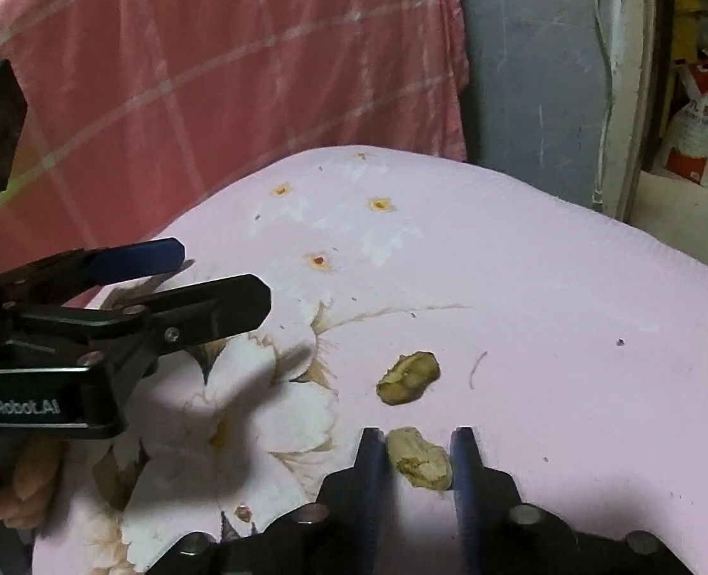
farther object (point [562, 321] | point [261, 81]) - Point [261, 81]
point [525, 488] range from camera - 9.7 cm
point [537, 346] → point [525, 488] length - 5.7 cm
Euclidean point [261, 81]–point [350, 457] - 31.3 cm
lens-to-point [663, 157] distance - 102.1 cm
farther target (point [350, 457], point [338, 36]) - Point [338, 36]
